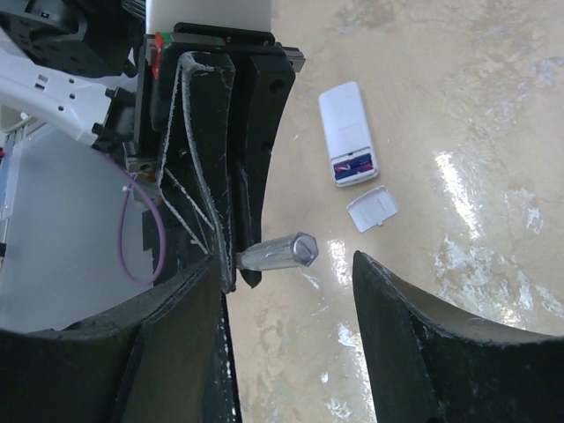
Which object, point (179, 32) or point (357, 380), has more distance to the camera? point (357, 380)
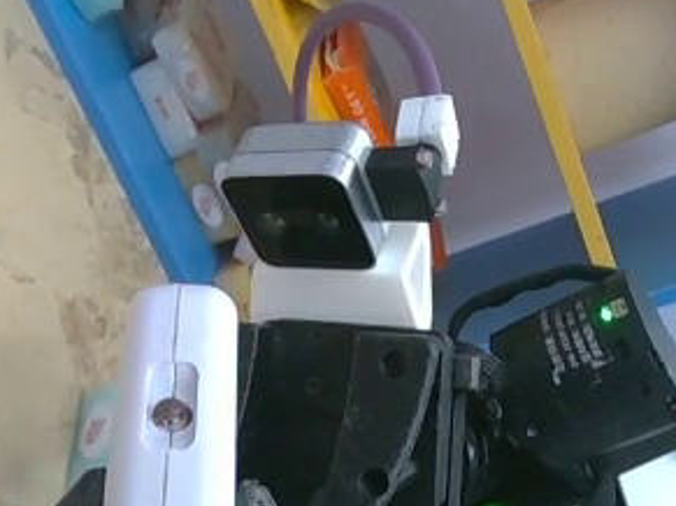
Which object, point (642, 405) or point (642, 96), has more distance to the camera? point (642, 96)
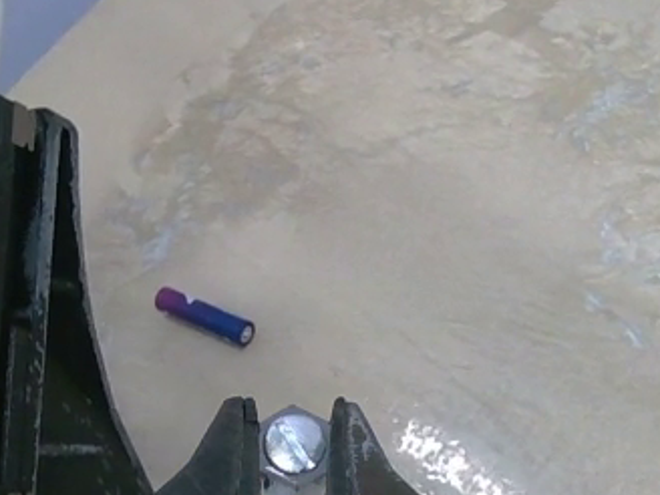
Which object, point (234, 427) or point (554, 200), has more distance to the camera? point (554, 200)
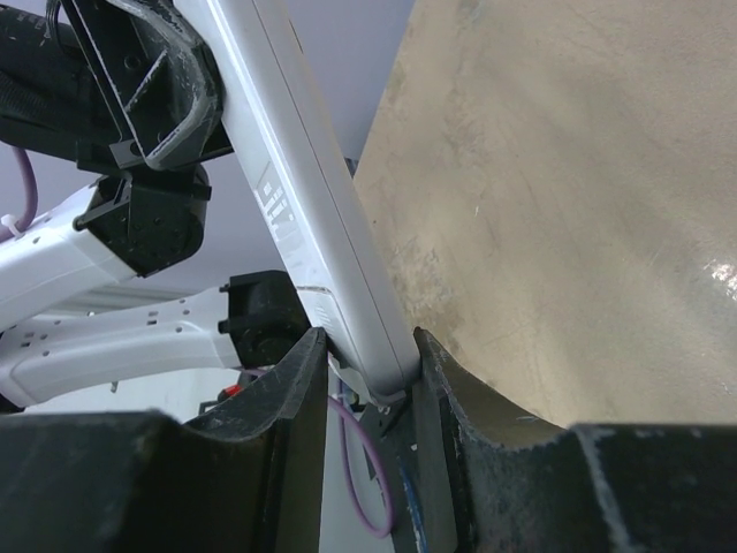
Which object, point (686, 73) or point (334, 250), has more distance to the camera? point (686, 73)
